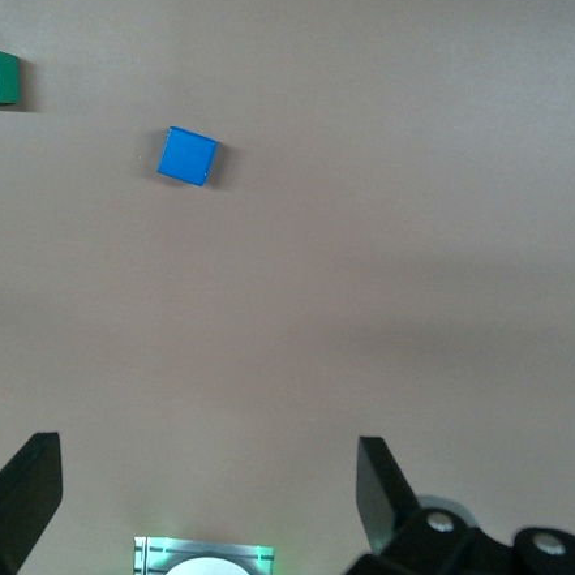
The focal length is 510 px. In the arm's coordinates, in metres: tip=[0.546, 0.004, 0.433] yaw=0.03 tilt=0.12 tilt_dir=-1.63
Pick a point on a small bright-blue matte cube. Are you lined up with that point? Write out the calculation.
Small bright-blue matte cube: at (188, 151)
Going straight down, the gripper lands at: (238, 229)
Gap right in the image ≈ -0.050 m
Gap up in the image ≈ 0.090 m
Image right, in the arm's axes = (cos(yaw), sin(yaw)) = (cos(0.03), sin(0.03)) = (1.000, 0.030)
Image up, in the arm's axes = (-sin(yaw), cos(yaw)) = (-0.030, 1.000)
Move = gap right · image right + gap up · image up = -0.050 · (1.000, 0.030) + 0.090 · (-0.030, 1.000) = (-0.053, 0.088) m
New position = tip + move = (0.546, 0.004) + (-0.053, 0.088) = (0.493, 0.092) m
Distance to move = √((-0.053)² + 0.088²) = 0.103 m
Lined up (within 0.02 m)? 0.103 ≥ 0.02, so no
